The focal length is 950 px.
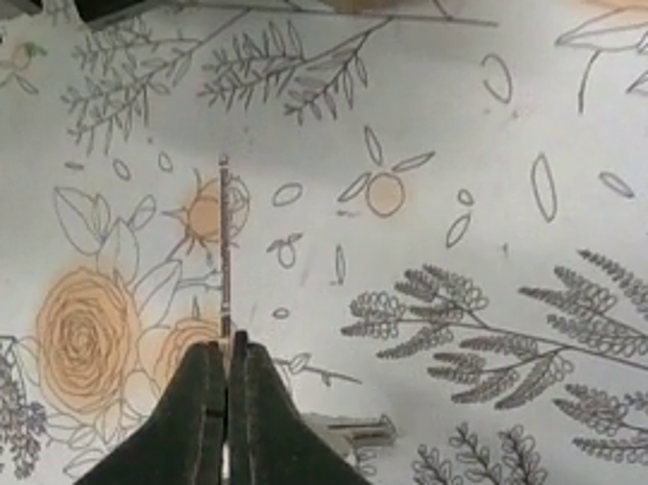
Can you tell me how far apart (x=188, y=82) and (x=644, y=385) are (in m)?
0.130

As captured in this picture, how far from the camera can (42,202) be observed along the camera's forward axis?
0.265 meters

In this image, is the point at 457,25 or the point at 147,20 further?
the point at 147,20

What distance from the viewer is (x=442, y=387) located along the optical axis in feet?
0.639

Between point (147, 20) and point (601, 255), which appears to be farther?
point (147, 20)

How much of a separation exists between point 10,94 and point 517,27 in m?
0.157

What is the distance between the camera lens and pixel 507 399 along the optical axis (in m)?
0.187

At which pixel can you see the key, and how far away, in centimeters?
(226, 258), 22.7 centimeters

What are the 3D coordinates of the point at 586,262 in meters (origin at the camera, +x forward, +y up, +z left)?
(0.181, -0.004, -0.049)

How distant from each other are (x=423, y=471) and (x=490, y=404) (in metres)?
0.021

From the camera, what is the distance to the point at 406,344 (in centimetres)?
20.0

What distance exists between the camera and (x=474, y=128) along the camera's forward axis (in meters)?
0.195

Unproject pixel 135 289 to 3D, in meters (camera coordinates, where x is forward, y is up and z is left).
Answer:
(0.242, -0.012, 0.049)

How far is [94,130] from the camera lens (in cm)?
25.5

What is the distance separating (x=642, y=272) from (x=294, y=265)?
76 millimetres

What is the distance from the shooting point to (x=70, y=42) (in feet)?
0.863

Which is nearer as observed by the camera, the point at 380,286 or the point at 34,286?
the point at 380,286

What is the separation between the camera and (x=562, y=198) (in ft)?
0.605
